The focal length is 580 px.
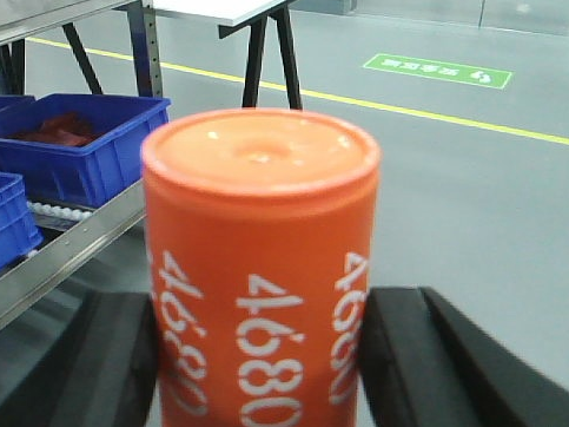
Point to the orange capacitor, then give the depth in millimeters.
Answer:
[259, 296], 96 millimeters

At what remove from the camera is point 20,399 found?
8.5cm

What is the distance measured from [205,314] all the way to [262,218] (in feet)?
0.072

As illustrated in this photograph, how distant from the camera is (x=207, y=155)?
98 mm

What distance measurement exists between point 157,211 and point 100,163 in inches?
53.44

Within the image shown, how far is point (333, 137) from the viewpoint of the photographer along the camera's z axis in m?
0.106

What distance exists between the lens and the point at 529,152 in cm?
239.3

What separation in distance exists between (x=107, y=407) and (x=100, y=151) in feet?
4.490

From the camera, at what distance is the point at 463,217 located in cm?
200.0

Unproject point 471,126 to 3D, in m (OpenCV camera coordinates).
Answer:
(0.829, -0.387, 2.626)

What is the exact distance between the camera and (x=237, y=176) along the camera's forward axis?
0.091 m

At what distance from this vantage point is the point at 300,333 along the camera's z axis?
0.101 meters

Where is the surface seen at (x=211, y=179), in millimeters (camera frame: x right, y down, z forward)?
(-11, -5, 90)

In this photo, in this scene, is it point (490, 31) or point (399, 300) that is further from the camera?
point (490, 31)

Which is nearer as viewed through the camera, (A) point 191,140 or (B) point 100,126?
(A) point 191,140

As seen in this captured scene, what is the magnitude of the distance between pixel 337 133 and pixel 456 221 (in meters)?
1.962

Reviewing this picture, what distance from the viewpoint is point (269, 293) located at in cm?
9.5

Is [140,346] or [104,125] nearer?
[140,346]
